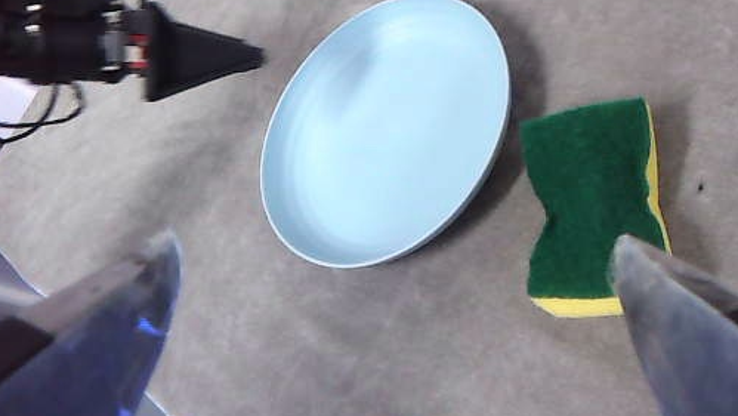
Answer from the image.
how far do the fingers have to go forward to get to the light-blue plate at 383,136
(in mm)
Estimated 309 millimetres.
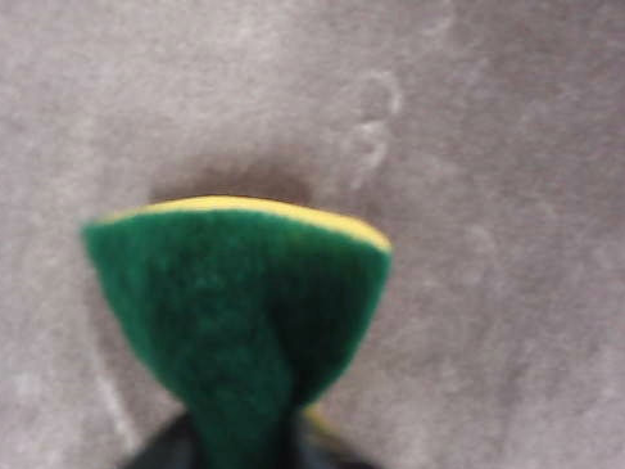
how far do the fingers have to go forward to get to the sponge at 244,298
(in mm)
Estimated 6 millimetres.
